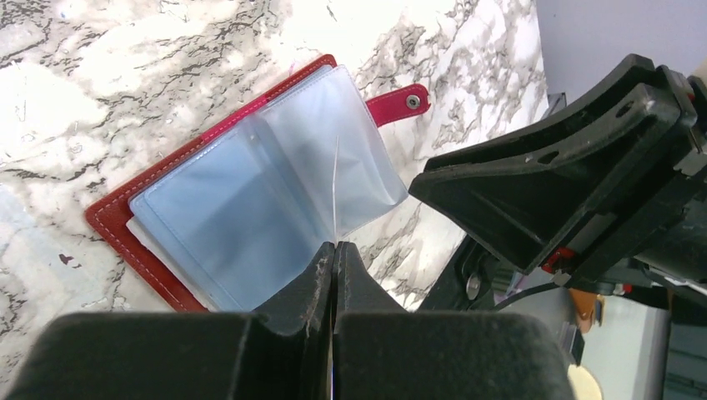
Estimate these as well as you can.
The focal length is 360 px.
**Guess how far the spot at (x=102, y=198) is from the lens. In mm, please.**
145 mm

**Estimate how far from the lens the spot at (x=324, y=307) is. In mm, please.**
82 mm

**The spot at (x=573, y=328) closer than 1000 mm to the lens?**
Yes

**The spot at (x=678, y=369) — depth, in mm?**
1924 mm

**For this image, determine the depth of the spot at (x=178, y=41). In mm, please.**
162 mm

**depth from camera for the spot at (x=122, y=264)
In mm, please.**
153 mm

